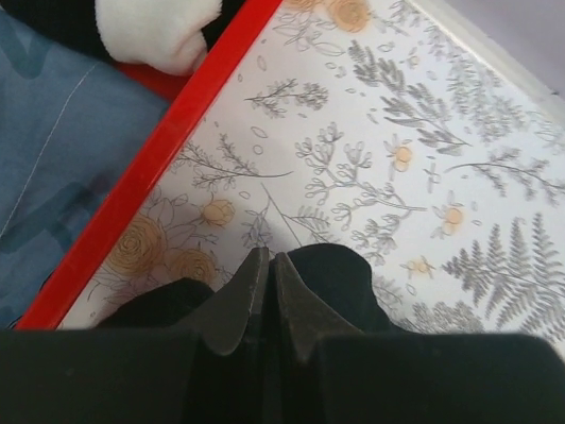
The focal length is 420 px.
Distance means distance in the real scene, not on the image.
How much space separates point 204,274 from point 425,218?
0.513 ft

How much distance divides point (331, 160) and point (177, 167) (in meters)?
0.101

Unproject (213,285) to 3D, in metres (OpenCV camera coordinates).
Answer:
(-0.043, 0.046, 0.262)

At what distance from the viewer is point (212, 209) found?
26.3 centimetres

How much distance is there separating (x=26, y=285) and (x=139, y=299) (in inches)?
2.42

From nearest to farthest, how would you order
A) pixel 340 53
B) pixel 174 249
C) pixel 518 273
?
pixel 174 249
pixel 340 53
pixel 518 273

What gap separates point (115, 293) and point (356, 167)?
0.572 ft

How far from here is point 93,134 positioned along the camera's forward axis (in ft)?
0.717

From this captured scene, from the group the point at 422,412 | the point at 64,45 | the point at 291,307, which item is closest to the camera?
the point at 422,412

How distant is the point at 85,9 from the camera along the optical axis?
19.4cm

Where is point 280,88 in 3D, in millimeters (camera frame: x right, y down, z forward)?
(-1, -81, 273)

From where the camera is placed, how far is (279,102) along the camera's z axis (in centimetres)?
27.3

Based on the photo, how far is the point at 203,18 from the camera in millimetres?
191

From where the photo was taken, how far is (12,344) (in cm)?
3.2

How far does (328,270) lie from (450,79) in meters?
0.168

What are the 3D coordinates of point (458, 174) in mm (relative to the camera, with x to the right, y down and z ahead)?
(126, -27, 299)

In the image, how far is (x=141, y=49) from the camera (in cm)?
20.3

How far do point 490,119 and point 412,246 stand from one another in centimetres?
11.1

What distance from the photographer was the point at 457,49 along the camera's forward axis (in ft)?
0.988

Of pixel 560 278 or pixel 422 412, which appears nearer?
pixel 422 412

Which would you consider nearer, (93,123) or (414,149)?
(93,123)

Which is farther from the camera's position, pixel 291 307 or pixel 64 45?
pixel 64 45

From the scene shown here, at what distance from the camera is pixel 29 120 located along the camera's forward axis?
0.214 meters
